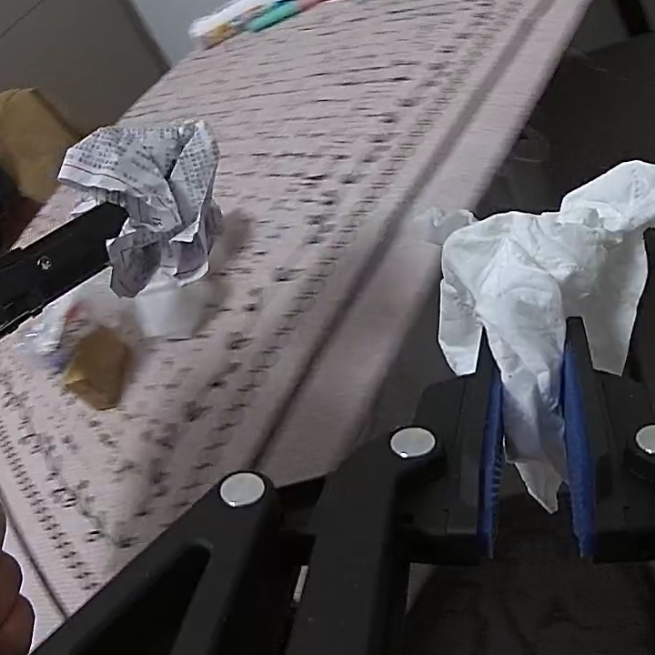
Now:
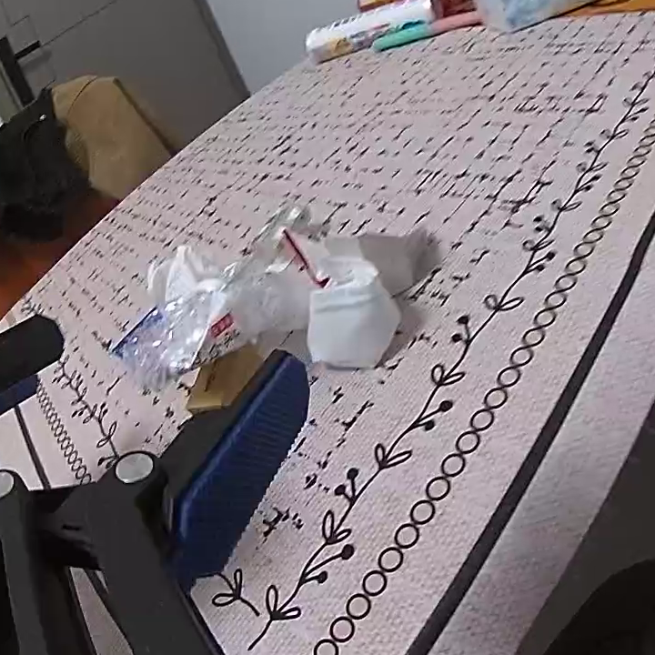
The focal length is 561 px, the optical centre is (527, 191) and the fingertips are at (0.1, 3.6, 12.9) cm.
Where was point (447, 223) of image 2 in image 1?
[261, 202]
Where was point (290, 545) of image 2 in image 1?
[131, 489]
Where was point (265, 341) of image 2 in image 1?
[114, 323]
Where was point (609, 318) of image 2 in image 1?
[356, 285]
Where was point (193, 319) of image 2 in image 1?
[56, 311]
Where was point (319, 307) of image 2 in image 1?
[143, 290]
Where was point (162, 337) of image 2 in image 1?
[36, 328]
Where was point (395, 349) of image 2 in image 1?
[207, 321]
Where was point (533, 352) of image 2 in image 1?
[300, 317]
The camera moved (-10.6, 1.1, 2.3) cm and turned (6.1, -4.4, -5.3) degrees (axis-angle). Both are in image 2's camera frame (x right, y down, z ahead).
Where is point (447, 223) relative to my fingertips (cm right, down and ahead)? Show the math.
In image 1: (261, 202)
Lens distortion: too large to triangulate
Estimated depth ~ 34.3 cm
Right of the camera = (x - centre x) * depth / focal length = (447 - 527) * 34.3 / 561 = -4.9 cm
Down from the camera = (y - centre y) * depth / focal length = (223 - 191) * 34.3 / 561 = 2.0 cm
Offset = (right, down, depth) - fingertips = (-4.9, 2.0, 34.3) - (0.1, 3.6, 12.9) = (-5.0, -1.6, 21.4) cm
If I closed now, would that point be between the fingertips? no
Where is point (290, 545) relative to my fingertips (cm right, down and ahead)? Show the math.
In image 1: (131, 489)
Lens distortion: too large to triangulate
Estimated depth ~ 18.2 cm
Right of the camera ~ -9.8 cm
Down from the camera ~ 14.6 cm
Offset = (right, down, depth) - fingertips = (-9.8, 14.6, 18.2) - (0.1, 3.6, 12.9) = (-9.9, 11.0, 5.3) cm
If I closed now, would that point be between the fingertips? no
